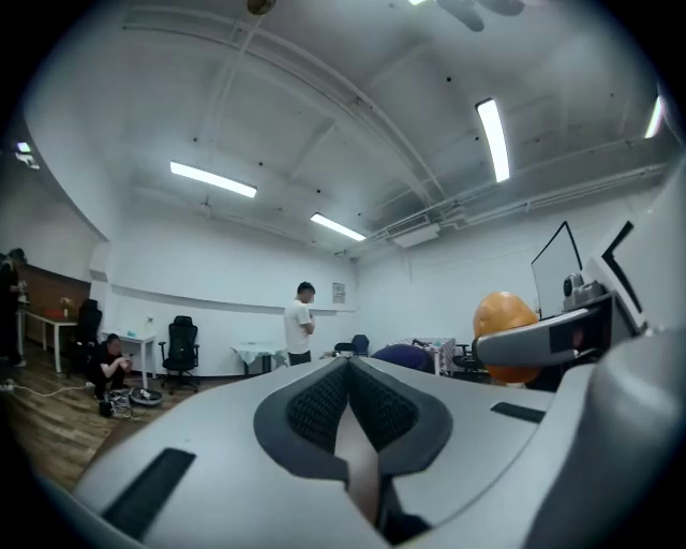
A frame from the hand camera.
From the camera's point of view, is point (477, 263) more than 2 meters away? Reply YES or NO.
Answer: YES
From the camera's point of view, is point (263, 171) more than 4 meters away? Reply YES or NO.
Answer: NO
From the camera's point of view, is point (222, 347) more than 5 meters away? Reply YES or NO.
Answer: NO
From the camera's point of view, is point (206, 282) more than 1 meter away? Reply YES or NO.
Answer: YES
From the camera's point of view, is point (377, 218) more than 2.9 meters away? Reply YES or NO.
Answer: YES
